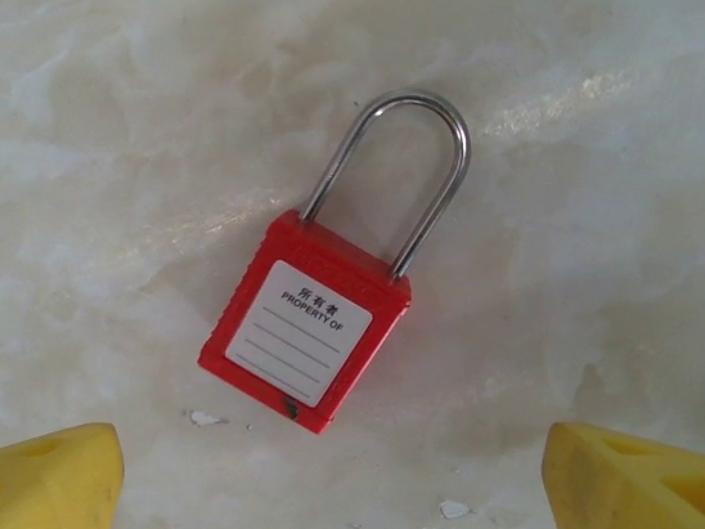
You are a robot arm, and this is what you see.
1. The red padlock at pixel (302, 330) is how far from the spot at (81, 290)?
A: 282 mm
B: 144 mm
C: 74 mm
C
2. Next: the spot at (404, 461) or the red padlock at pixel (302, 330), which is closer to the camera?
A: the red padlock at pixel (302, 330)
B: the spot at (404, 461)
A
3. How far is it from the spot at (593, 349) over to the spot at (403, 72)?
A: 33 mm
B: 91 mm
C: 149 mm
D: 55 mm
B
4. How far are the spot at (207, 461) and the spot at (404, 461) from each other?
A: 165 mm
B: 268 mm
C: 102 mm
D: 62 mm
D
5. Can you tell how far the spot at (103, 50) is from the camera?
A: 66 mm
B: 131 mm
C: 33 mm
B
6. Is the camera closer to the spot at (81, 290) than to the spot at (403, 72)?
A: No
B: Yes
A
